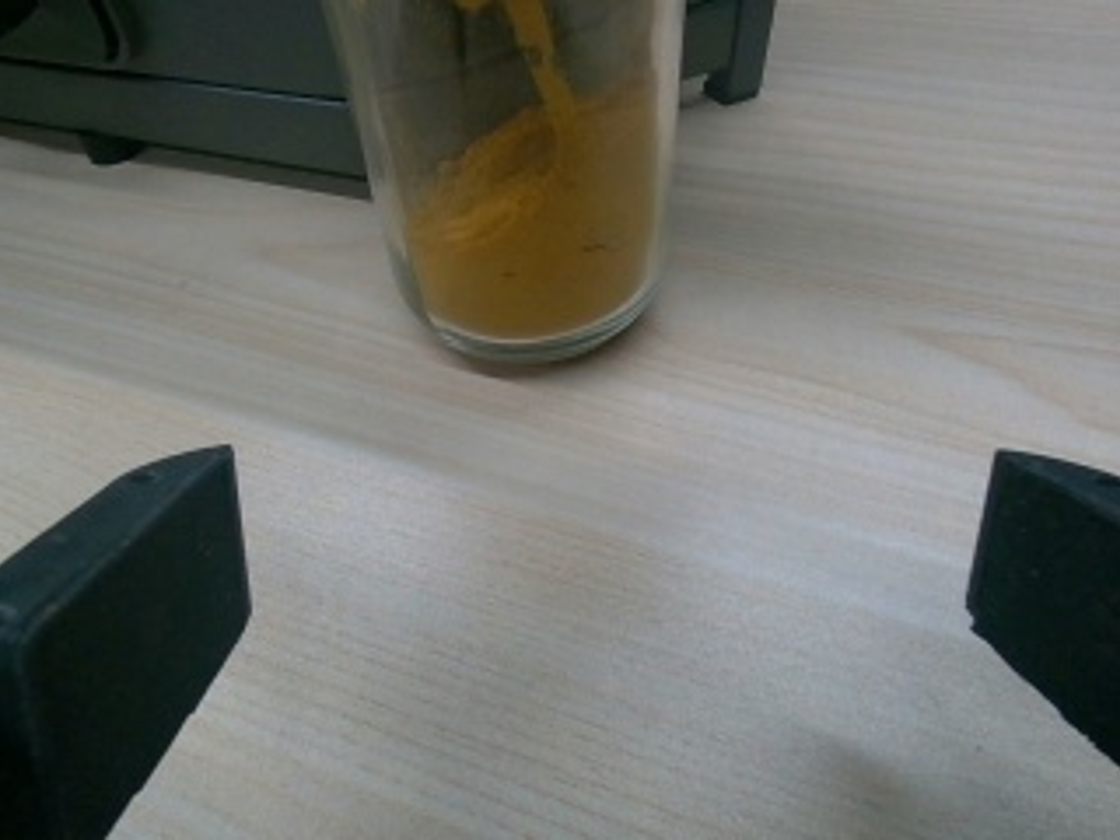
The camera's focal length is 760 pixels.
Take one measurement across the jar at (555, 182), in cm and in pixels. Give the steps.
Real size ≈ 5.4 cm
Edge pixels: (372, 182), (666, 182)
Size in pixels = 666 - 372 = 294 px
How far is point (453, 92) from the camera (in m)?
0.12
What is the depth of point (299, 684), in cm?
11.9
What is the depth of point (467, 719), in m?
0.11
